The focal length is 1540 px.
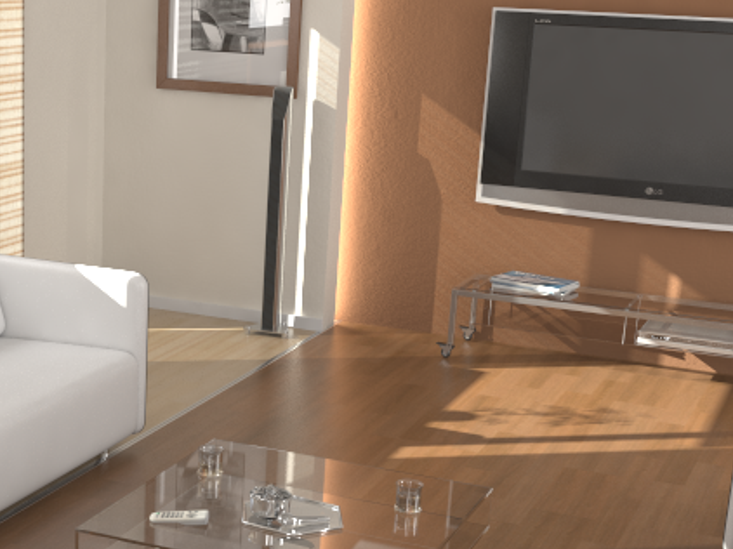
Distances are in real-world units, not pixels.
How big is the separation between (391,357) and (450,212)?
32.0 inches

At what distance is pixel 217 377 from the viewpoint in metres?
6.64

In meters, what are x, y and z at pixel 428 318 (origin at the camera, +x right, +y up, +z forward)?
(0.30, -0.22, 7.67)

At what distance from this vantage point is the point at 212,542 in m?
3.98

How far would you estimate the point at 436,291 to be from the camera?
25.0 ft

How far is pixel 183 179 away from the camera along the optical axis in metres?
7.69

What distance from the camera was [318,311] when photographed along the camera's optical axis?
24.9ft

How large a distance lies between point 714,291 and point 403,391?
1569 millimetres

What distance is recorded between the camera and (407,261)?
7.65 meters

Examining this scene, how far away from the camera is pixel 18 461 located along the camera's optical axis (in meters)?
4.75

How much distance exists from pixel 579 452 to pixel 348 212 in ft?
7.23

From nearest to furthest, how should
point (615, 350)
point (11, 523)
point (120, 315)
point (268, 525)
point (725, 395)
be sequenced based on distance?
point (268, 525)
point (11, 523)
point (120, 315)
point (725, 395)
point (615, 350)

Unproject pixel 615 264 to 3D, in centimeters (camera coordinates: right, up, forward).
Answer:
(113, 3, 733)

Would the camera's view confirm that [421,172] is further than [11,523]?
Yes

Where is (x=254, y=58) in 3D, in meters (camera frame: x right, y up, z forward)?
(-0.54, 1.02, 7.45)

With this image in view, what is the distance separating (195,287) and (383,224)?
989mm

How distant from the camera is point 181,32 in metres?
7.55

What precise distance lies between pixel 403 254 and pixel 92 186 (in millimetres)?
1594

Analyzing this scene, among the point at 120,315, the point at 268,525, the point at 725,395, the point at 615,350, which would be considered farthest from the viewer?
the point at 615,350

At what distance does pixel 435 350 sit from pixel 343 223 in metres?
0.84

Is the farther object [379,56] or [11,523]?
[379,56]

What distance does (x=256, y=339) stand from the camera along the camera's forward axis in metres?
7.34

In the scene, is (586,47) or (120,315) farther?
(586,47)
